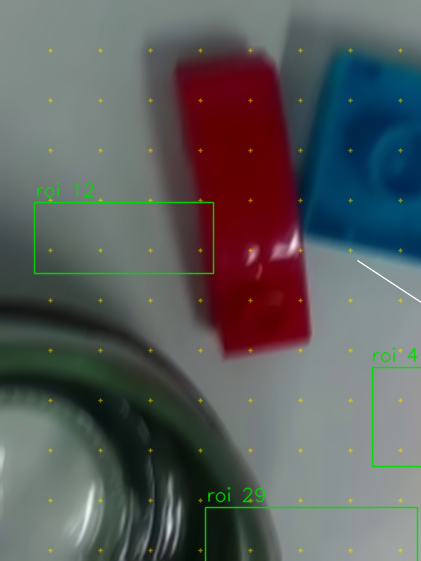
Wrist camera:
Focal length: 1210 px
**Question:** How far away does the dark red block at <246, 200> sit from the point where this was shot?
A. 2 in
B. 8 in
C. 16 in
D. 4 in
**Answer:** B. 8 in

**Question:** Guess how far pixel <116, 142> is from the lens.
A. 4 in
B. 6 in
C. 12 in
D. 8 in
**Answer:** D. 8 in

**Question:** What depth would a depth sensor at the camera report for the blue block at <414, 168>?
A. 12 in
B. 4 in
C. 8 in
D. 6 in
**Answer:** C. 8 in

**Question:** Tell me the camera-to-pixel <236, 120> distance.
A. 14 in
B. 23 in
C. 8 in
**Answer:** C. 8 in

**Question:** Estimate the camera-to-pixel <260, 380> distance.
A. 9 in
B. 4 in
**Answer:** A. 9 in

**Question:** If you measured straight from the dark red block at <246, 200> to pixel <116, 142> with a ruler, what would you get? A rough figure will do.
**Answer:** 1 in

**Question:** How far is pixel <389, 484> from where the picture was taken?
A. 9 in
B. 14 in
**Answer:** A. 9 in

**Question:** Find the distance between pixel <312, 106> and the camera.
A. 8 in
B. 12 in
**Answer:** A. 8 in

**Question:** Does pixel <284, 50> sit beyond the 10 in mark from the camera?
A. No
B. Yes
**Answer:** A. No

